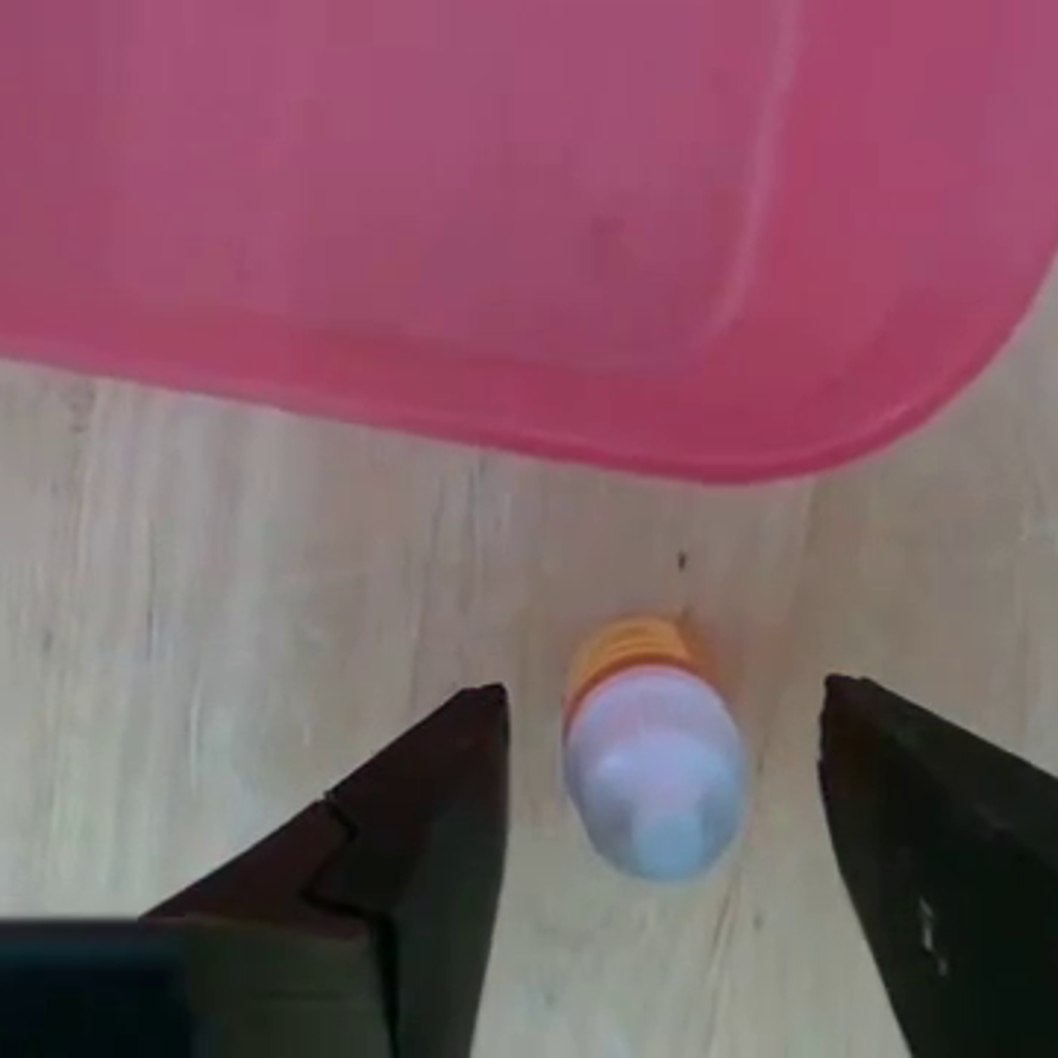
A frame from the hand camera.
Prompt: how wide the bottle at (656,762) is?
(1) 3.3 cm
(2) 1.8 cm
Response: (2)

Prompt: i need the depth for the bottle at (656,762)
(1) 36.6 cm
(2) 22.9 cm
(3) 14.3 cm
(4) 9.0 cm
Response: (4)

